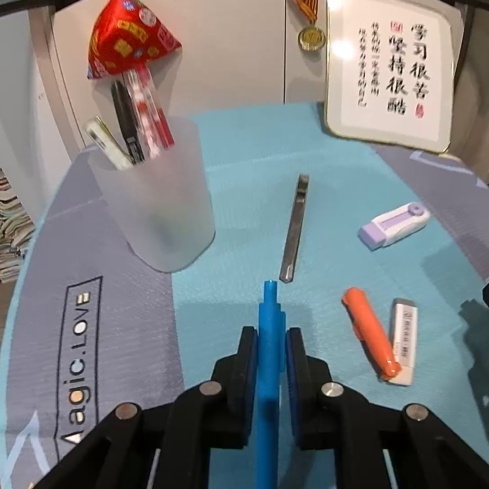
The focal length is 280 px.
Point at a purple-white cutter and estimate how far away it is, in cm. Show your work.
Position in the image: (395, 218)
Endpoints: (387, 212), (402, 239)
Apparent span = √((402 - 387)² + (239 - 212)²) = 31 px
Actual span ≈ 2.6 cm
Distance from the camera = focal length × actual span / apparent span = 280 × 2.6 / 31 = 23.5 cm
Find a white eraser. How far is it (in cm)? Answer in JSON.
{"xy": [404, 337], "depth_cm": 15.8}
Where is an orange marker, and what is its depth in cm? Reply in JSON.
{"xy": [368, 328], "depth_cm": 16.0}
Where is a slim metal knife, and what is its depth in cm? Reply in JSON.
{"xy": [294, 234], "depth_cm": 22.1}
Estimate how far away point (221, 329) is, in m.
0.174
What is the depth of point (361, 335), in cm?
16.8
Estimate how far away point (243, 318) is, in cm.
17.9
